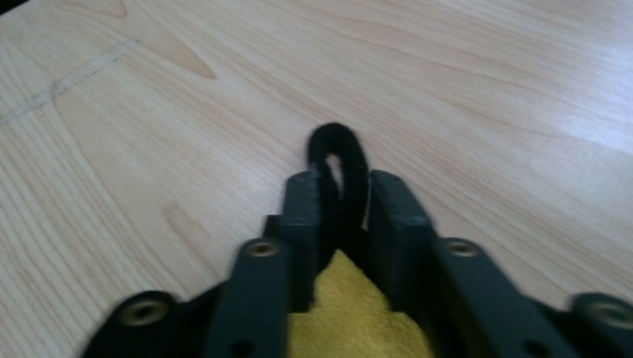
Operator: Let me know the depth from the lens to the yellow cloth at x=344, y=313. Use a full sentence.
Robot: The camera sees the yellow cloth at x=344, y=313 at a depth of 3.9 inches.
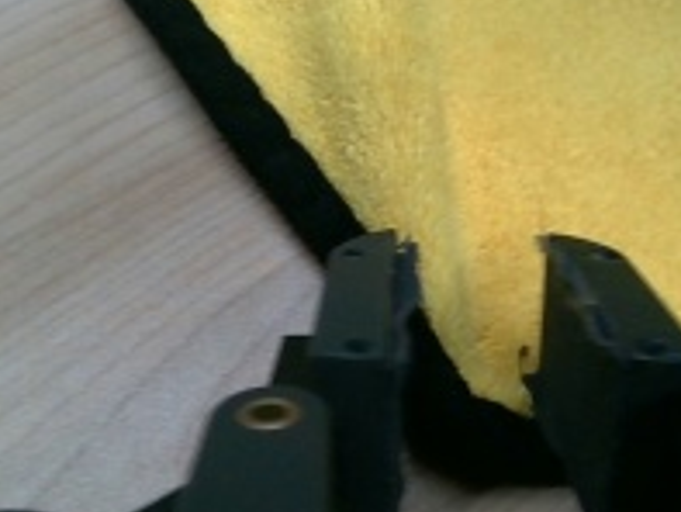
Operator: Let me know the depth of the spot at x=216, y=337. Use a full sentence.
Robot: The camera sees the spot at x=216, y=337 at a depth of 4.5 inches.
